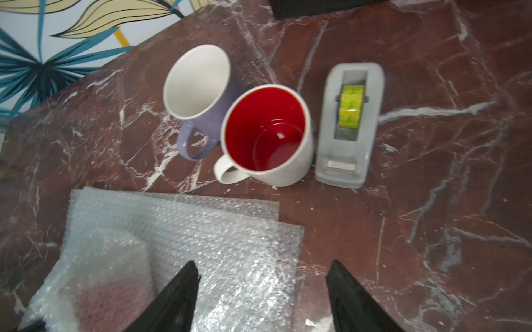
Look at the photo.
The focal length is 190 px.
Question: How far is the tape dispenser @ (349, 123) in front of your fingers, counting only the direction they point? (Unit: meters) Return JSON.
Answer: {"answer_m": 0.116}

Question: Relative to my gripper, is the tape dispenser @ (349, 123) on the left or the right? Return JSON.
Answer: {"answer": "right"}

